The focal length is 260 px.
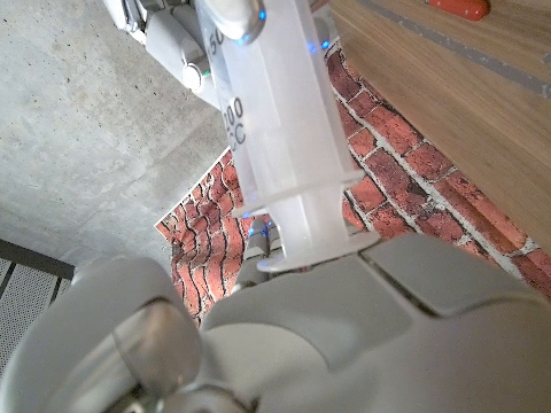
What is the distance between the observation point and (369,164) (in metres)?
0.714

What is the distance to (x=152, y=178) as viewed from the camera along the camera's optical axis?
3.270 ft

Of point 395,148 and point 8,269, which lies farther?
point 8,269

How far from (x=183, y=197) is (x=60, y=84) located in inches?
21.99

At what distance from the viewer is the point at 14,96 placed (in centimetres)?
67.3

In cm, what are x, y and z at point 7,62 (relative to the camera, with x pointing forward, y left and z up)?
(62.0, 74.3, 36.8)

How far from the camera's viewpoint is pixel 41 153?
0.802 metres

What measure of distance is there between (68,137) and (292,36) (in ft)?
3.312

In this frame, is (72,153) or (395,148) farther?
(72,153)

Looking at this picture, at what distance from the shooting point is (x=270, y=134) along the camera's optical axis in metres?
0.099

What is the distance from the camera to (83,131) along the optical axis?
0.796 meters

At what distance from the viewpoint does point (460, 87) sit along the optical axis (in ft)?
1.402

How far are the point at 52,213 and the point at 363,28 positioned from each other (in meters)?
1.276

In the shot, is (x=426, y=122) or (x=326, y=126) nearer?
(x=326, y=126)

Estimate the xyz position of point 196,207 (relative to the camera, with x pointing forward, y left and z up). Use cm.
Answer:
(98.3, 31.8, -0.2)

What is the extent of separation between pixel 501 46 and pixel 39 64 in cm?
99.1

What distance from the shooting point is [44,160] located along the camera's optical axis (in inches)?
32.20

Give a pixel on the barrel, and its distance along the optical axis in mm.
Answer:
(270, 126), 100 mm
